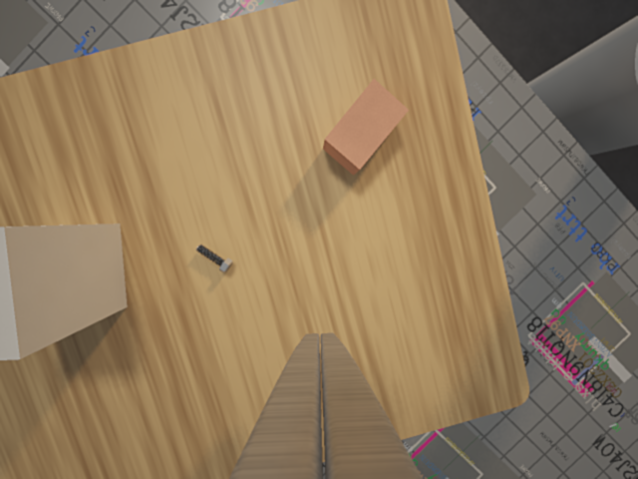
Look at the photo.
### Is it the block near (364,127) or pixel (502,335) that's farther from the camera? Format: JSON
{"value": "pixel (502,335)"}

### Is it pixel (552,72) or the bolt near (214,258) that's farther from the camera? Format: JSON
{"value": "pixel (552,72)"}

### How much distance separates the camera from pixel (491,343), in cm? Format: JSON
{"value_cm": 20.3}

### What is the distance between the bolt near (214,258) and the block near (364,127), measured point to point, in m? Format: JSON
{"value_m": 0.129}

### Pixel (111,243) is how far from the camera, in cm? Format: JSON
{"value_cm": 17.7}

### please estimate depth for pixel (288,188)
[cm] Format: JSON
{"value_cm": 18.8}

